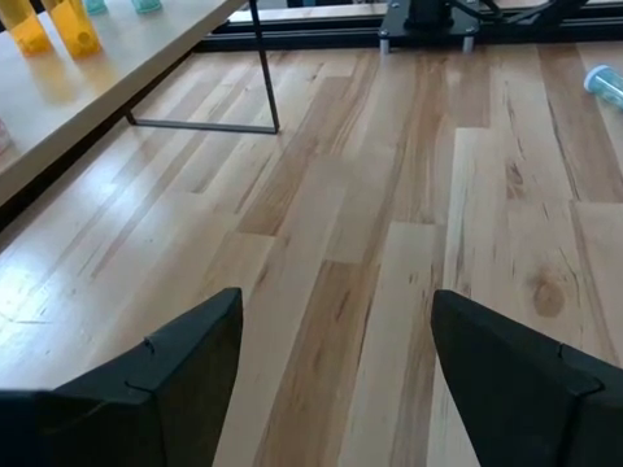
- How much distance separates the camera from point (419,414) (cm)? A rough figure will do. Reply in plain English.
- Point (419,414) appears at a camera distance of 23 centimeters.
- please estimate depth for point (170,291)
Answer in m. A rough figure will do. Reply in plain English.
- In camera coordinates, point (170,291) has a depth of 0.32 meters.
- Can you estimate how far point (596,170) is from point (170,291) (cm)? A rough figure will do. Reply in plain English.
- The distance separating point (170,291) and point (596,170) is roughly 36 centimeters.
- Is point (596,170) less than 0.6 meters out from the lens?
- Yes.
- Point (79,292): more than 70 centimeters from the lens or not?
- No.
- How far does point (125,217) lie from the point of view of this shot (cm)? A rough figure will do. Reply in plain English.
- The estimated depth of point (125,217) from the camera is 39 centimeters.
